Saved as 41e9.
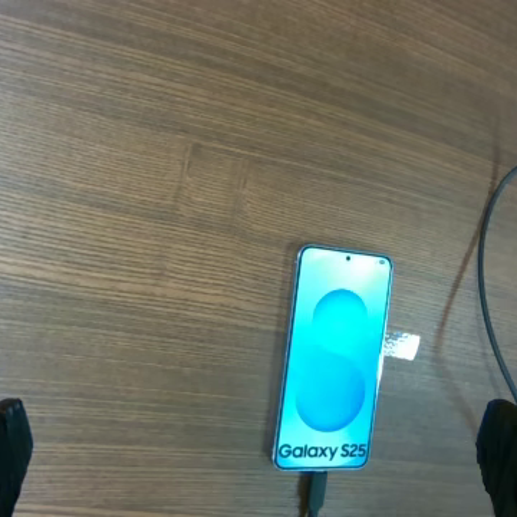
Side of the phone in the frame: right.
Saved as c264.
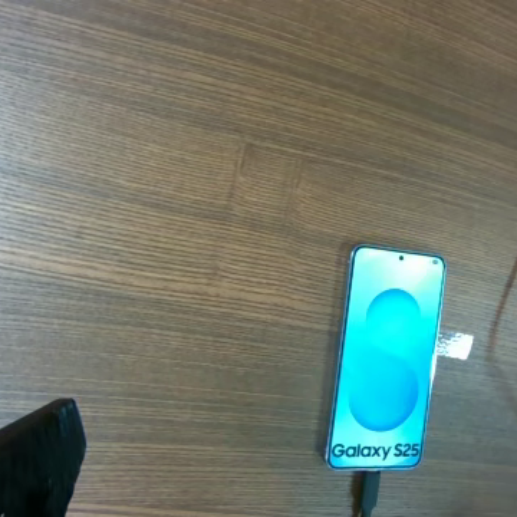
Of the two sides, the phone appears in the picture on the right.
